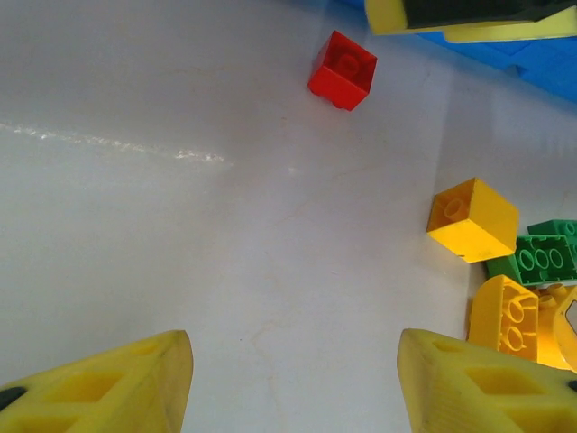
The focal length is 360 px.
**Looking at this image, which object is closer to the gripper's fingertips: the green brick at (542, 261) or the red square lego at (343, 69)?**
the red square lego

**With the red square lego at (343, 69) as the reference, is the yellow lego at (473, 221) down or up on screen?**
down

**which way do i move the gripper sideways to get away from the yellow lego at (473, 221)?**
left

